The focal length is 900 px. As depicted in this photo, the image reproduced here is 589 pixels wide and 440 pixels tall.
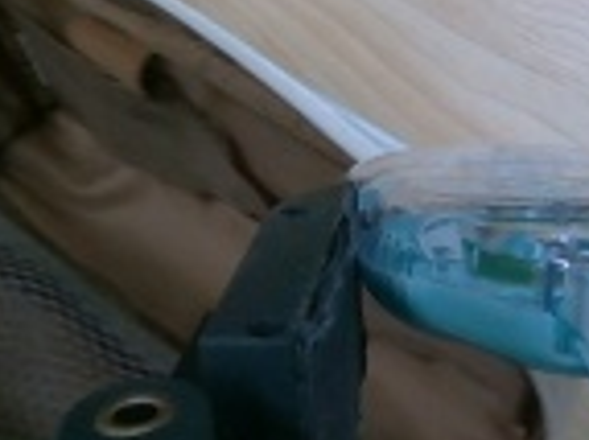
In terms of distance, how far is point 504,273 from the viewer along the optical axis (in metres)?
0.08

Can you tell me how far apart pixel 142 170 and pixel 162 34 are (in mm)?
98

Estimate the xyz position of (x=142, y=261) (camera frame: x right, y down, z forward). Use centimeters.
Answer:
(-4.7, 1.3, 30.2)

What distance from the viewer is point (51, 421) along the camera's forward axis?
22.1 cm

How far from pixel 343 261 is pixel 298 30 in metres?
0.25

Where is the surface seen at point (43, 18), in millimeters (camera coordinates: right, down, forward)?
(-68, -57, 264)

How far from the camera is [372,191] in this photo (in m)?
0.10

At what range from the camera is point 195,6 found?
13.48 inches

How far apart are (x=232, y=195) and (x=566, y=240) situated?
0.635 ft

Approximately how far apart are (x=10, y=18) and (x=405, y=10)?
0.13m

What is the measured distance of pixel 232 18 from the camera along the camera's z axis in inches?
13.23

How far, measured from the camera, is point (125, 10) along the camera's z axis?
0.22m

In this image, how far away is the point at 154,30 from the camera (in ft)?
0.71

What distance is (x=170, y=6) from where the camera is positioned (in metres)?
0.20

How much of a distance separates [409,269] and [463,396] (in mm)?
149

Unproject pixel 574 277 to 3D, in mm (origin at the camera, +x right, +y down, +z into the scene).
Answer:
(26, 5, 80)

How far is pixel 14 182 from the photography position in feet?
1.06
